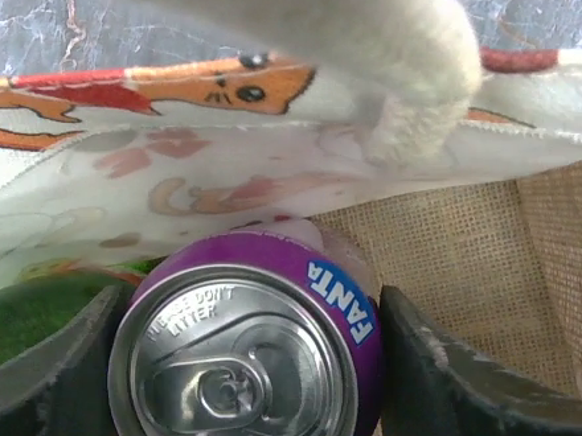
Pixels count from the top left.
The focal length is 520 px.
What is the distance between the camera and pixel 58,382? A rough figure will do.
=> 81 mm
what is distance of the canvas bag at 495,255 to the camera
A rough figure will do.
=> 203 mm
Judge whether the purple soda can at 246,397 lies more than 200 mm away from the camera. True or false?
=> false
